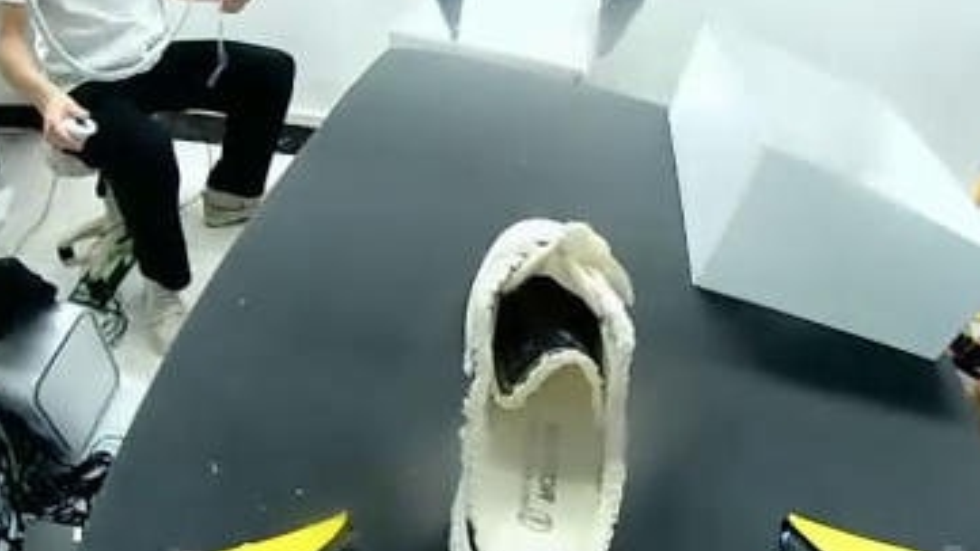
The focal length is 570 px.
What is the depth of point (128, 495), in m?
0.227
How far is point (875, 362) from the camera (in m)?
0.478
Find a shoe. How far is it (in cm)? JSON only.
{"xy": [538, 419], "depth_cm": 31.4}
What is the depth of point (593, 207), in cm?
51.4
